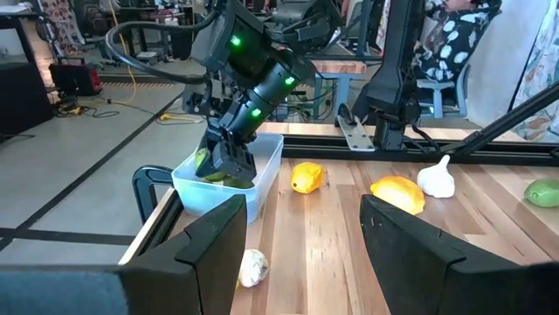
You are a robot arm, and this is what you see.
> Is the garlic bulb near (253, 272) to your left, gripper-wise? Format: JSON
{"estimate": true}
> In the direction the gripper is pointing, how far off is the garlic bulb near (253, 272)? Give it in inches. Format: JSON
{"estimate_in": 5.8}
